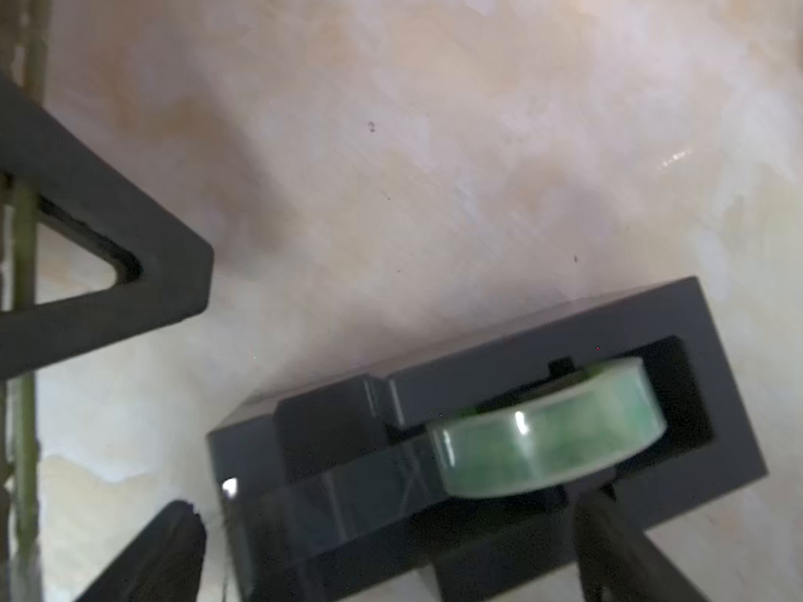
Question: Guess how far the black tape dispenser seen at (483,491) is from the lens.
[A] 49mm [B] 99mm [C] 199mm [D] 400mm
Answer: [B] 99mm

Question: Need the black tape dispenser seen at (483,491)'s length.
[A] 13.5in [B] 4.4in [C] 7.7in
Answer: [B] 4.4in

